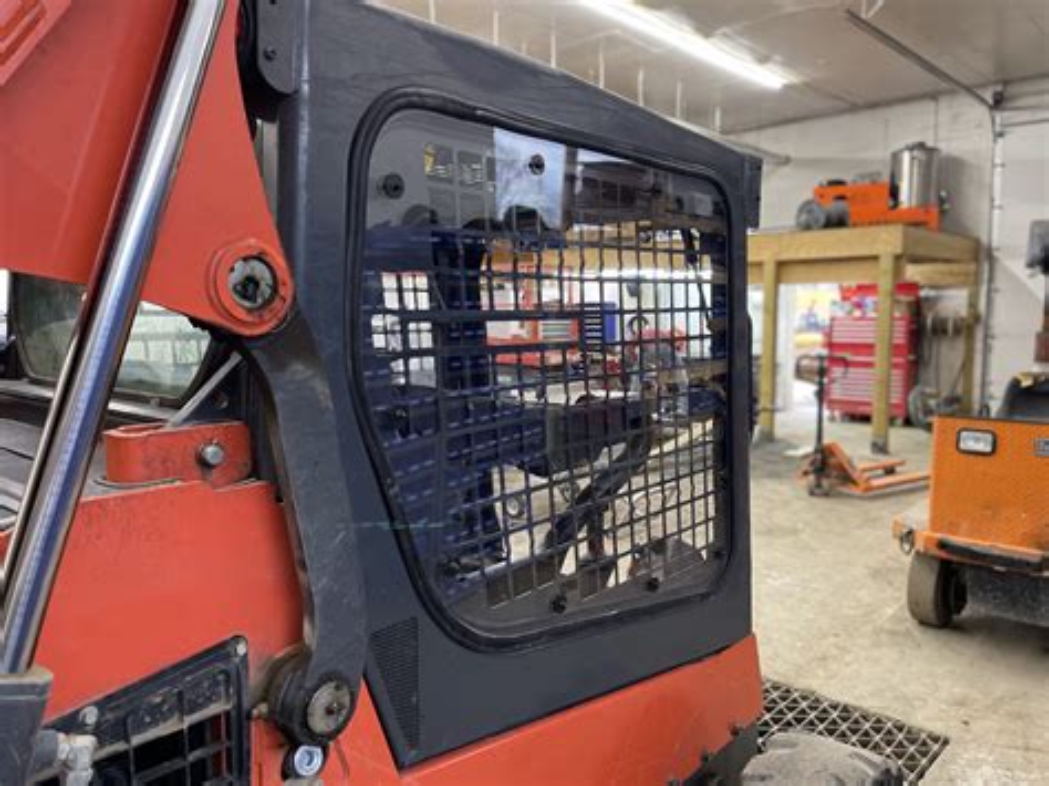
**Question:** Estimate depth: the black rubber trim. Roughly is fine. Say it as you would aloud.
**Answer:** Five feet

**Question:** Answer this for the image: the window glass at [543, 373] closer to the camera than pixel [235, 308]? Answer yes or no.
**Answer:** No

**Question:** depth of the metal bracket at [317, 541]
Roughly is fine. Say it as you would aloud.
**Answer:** Five feet

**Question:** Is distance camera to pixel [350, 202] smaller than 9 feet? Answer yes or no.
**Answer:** Yes

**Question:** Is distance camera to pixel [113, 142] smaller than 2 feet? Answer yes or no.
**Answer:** No

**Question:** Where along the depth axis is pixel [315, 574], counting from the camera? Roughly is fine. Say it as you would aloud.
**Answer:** Five feet

